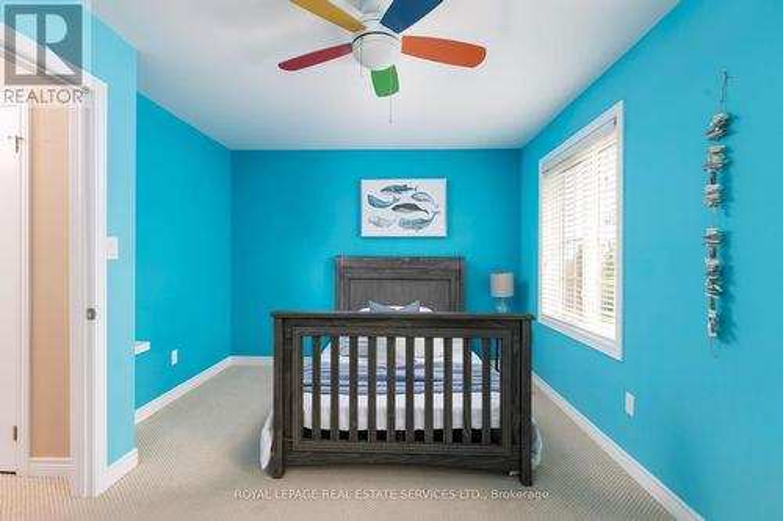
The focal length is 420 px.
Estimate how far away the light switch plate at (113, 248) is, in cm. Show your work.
Edge pixels: (112, 236), (112, 260)
Real size ≈ 12.6 cm
Apparent size = 260 - 236 = 24 px
Distance = focal length · real size / apparent size = 420 · 12.6 / 24 = 220.5 cm
